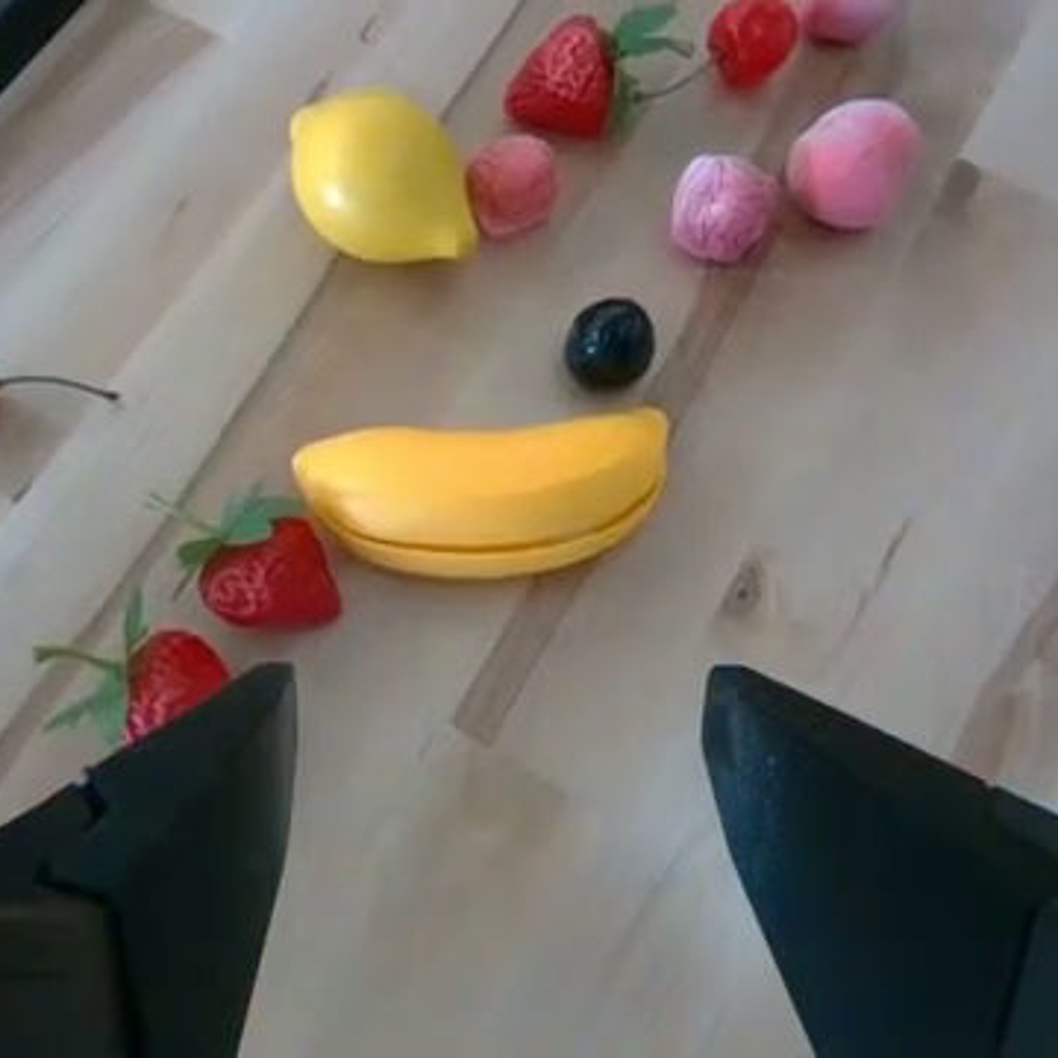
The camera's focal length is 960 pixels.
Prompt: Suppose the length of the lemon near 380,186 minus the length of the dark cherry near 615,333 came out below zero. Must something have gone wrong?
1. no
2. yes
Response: 2.

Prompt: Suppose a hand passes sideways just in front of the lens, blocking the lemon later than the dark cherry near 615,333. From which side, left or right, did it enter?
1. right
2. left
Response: 1.

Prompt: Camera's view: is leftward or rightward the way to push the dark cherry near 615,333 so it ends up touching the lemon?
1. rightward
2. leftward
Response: 2.

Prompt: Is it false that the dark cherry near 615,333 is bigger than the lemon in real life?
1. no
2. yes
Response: 2.

